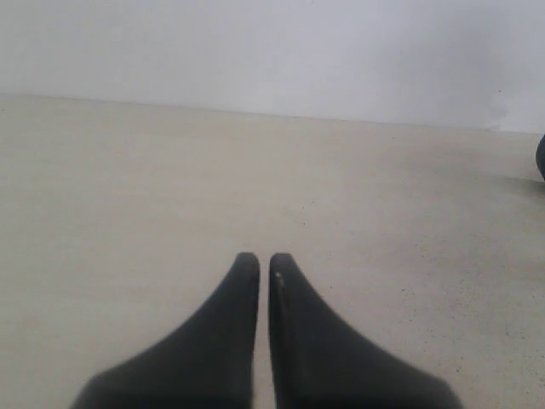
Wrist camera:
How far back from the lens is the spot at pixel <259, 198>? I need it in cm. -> About 42.5 centimetres.
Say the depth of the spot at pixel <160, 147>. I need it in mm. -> Around 503 millimetres.
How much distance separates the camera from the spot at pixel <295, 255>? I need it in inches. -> Maybe 14.1 inches.
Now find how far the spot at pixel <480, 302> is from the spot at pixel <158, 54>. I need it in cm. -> 48.6 centimetres or so.
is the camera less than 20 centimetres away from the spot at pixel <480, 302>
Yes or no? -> no
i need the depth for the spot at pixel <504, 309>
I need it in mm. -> Roughly 324 millimetres.
